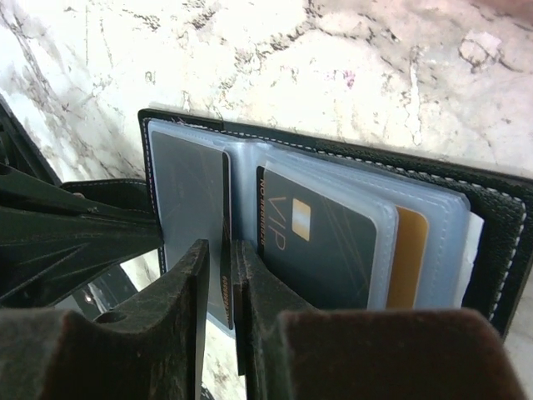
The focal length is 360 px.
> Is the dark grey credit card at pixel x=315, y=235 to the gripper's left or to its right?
That's right.
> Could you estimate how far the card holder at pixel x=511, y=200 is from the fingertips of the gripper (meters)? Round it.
I estimate 0.10 m.
